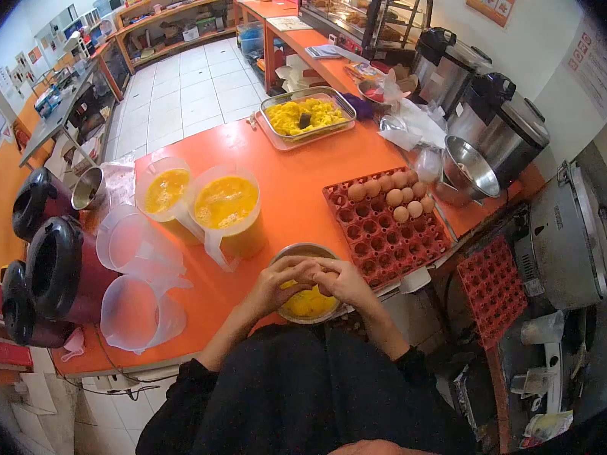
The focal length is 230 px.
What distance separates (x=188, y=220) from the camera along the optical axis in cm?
37.5

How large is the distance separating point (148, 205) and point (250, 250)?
0.251 metres

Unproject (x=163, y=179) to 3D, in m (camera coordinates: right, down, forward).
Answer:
(-0.300, -0.103, 0.428)

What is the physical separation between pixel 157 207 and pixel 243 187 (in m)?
0.181

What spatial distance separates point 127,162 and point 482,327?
1299 mm

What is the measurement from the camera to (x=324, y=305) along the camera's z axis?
50.2 centimetres

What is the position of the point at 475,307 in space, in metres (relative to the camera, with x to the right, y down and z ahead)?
(0.505, 0.235, 0.515)

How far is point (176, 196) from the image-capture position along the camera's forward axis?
41.6cm

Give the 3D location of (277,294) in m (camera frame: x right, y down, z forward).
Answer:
(-0.044, 0.118, 0.395)

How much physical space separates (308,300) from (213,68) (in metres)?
3.084

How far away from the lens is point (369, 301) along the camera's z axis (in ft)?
1.181

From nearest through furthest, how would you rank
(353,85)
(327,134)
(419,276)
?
(419,276)
(327,134)
(353,85)

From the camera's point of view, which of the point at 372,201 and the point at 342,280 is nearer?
the point at 342,280

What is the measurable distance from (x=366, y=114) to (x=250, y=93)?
5.755 ft

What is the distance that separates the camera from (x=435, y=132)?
71.6 centimetres

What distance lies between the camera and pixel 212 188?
41.4 cm

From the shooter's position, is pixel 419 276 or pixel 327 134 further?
pixel 327 134

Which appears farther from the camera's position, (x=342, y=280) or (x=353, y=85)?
(x=353, y=85)

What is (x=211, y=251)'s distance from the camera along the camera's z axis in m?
0.360

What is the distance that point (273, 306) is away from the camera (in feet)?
1.301

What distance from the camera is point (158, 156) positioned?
0.913m

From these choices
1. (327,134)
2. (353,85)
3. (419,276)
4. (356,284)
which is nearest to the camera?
(356,284)

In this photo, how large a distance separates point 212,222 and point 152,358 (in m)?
0.424
